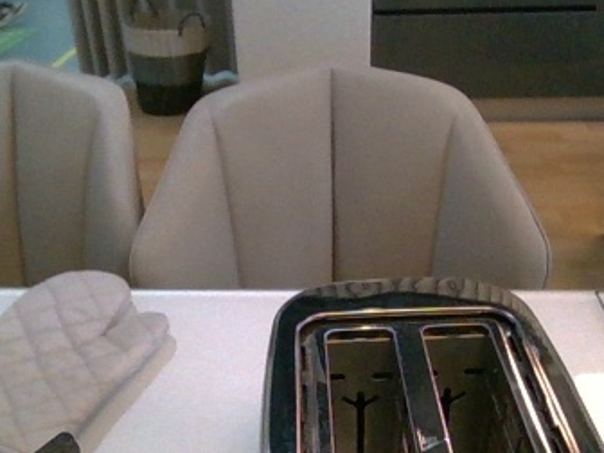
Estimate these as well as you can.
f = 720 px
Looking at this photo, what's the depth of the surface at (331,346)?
It's roughly 0.392 m from the lens.
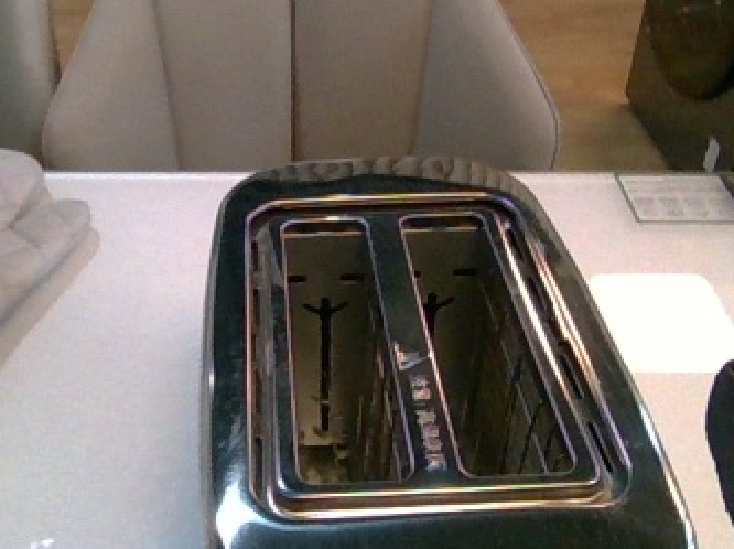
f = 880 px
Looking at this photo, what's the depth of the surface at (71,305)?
It's roughly 0.622 m from the lens.
